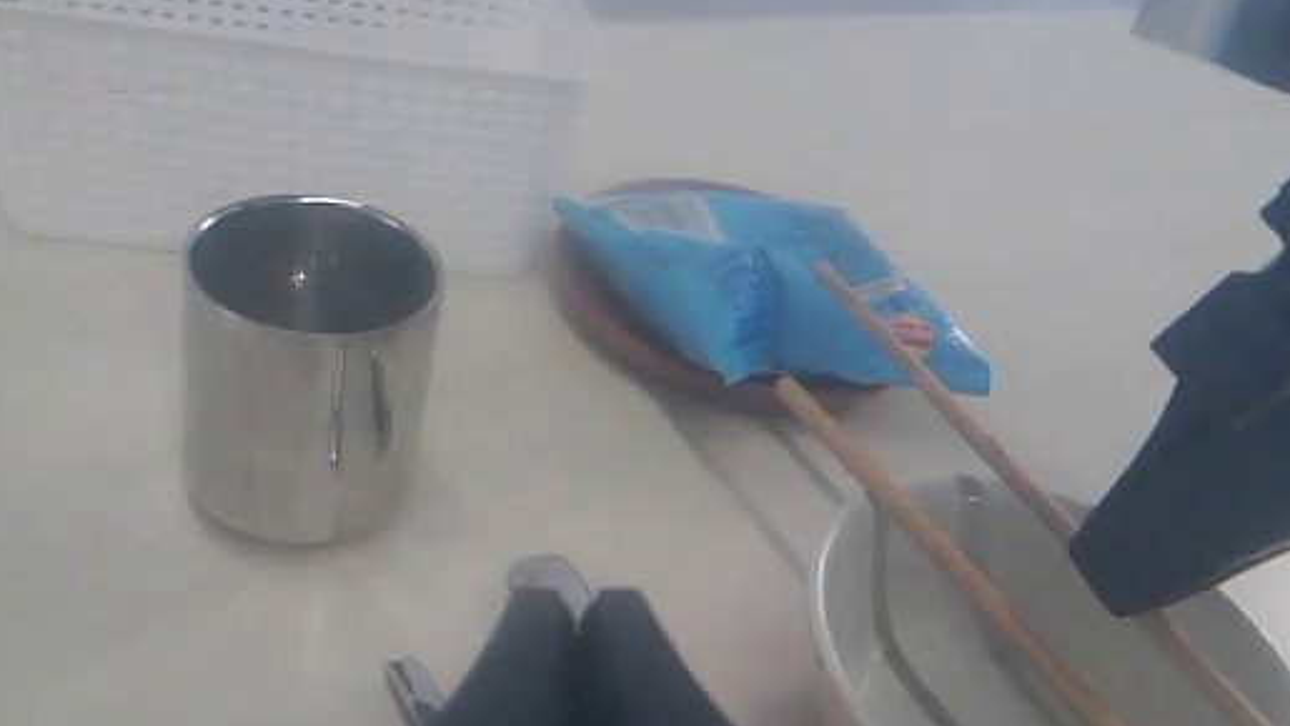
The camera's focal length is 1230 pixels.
is the mug thinner than 8.7 centimetres across Answer: Yes
How much length does the mug have, in cm? Answer: 9.8 centimetres
Could you estimate how far the mug is from the camera, in cm? Answer: 36.3 centimetres
